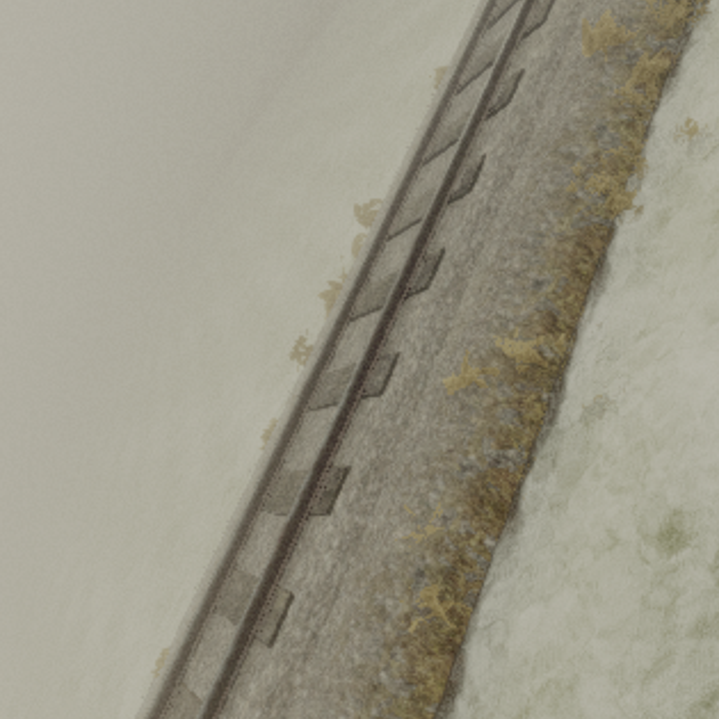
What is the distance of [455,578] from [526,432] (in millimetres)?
1442

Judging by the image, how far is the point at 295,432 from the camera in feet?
31.4

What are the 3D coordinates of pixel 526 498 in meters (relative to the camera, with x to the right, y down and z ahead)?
(1.44, 1.21, 6.34)

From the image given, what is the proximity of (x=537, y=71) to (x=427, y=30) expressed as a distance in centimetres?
1373

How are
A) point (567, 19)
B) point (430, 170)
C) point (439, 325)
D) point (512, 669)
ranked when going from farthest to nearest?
point (430, 170) → point (567, 19) → point (439, 325) → point (512, 669)

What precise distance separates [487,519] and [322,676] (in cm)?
198

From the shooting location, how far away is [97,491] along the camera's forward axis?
31694 millimetres

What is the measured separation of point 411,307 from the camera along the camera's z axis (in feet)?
28.3

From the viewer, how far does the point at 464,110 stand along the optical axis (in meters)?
10.9

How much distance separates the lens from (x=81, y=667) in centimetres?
1875

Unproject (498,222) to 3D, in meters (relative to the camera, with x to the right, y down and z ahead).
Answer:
(1.52, -1.50, 8.19)

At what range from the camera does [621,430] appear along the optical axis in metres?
6.51

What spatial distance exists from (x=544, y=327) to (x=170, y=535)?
13.7 metres

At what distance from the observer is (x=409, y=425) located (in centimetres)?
741

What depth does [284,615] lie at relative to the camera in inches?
280

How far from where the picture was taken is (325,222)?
68.8 ft

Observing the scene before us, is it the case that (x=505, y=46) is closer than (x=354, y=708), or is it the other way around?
(x=354, y=708)

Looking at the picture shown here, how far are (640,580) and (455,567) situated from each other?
144 cm

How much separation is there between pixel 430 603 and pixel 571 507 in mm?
1493

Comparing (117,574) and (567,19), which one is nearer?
(567,19)

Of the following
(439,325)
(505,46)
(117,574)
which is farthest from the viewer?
(117,574)

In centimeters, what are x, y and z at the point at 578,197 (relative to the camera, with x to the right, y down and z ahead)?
(220, -163, 753)
